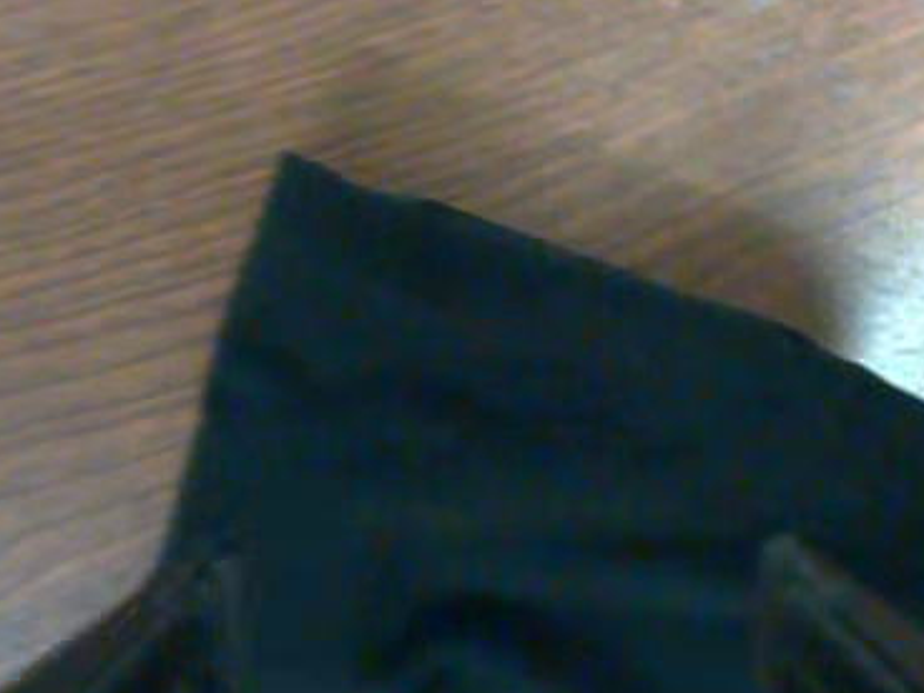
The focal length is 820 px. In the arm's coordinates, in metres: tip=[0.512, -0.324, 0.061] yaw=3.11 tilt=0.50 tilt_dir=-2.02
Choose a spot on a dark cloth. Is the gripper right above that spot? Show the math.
Dark cloth: pixel (528, 415)
Going straight down, the gripper lands at: (425, 462)
Offset right in the picture ≈ 0.021 m
Offset up in the picture ≈ 0.009 m
Picture right, in the arm's axes = (cos(yaw), sin(yaw)) = (cos(3.11), sin(3.11)) = (-1.000, 0.032)
Picture up, in the arm's axes = (-sin(yaw), cos(yaw)) = (-0.032, -1.000)
Move = offset right × picture right + offset up × picture up = 0.021 × (-1.000, 0.032) + 0.009 × (-0.032, -1.000) = (-0.021, -0.008) m
Goal = tip + move = (0.512, -0.324) + (-0.021, -0.008) = (0.491, -0.332) m
Distance to move = √((-0.021)² + (-0.008)²) = 0.022 m
Lined up (within 0.02 m)? 0.022 ≥ 0.02, so no
